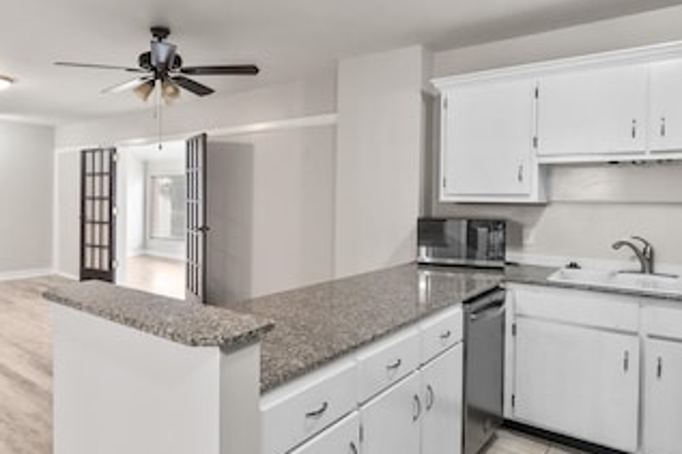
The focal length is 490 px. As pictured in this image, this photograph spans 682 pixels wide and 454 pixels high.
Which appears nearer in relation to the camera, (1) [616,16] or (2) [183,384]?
(2) [183,384]

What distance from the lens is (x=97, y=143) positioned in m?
6.64

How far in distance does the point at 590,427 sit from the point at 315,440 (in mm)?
1985

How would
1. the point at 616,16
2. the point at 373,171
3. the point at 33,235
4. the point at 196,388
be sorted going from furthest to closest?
the point at 33,235 → the point at 373,171 → the point at 616,16 → the point at 196,388

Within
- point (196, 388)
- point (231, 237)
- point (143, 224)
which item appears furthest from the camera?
point (143, 224)

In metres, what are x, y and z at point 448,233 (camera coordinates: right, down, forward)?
(0.65, 0.02, 3.35)

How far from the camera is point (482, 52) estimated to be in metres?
3.65

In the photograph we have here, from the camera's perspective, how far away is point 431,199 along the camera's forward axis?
3.86m

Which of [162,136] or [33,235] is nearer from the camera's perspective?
[162,136]

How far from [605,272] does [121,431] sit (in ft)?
9.59

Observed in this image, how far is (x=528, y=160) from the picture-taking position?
3.20m

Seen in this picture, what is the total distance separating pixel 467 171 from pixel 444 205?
1.62ft

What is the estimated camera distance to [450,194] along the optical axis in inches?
137

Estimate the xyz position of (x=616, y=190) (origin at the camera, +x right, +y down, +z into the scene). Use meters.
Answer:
(1.60, -0.24, 3.24)

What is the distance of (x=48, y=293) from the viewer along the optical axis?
1.31 meters

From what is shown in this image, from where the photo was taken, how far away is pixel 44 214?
284 inches

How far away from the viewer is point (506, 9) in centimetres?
301

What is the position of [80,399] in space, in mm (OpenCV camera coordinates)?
(-744, 481, 1326)

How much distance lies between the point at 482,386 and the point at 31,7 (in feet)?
10.7

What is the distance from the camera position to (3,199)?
666 centimetres

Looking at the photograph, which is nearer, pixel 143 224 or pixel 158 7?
pixel 158 7

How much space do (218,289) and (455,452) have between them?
11.3ft

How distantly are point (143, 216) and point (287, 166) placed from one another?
6718 mm
